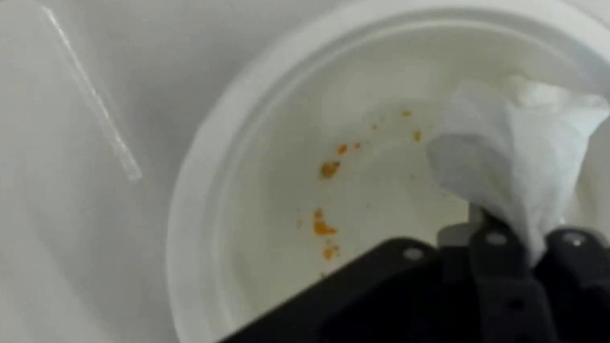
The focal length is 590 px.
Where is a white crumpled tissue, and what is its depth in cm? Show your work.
Position in the image: (514, 147)
Edge pixels: (437, 126), (576, 185)
Size in the image = sqrt((576 - 437)**2 + (185 - 126)**2) = 151 px
True size ~ 3.7 cm
Depth = focal length * true size / size in the image = 590 * 3.7 / 151 = 14.5 cm
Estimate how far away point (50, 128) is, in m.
0.194
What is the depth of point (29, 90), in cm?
19.0
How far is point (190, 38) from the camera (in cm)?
19.6
